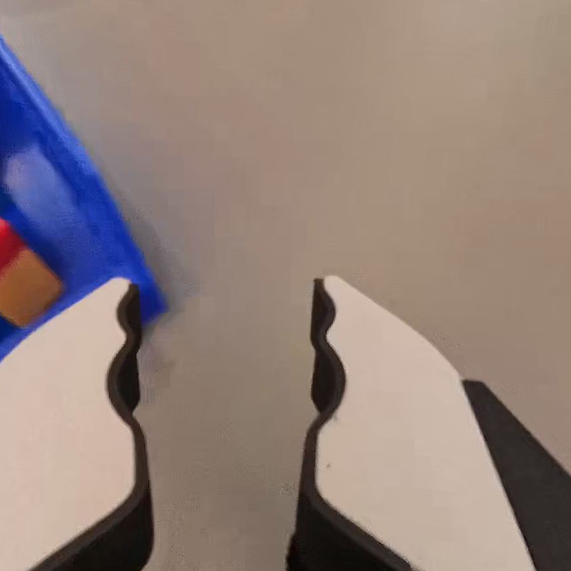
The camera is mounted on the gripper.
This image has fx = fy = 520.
Give the 3D distance separating the spot at pixel [22, 554] and the spot at pixel [78, 340]. Reply in plain English. ~45 mm
Give the 3D distance separating the spot at pixel [164, 282] and the spot at pixel [79, 126]. Reply in plain English. ~130 mm
Give the 3D distance separating the spot at pixel [344, 340] and the spot at pixel [404, 95]. Reply in plain English. ~240 mm
The spot at pixel [78, 340] is less than 200 mm from camera, true? True or false? true
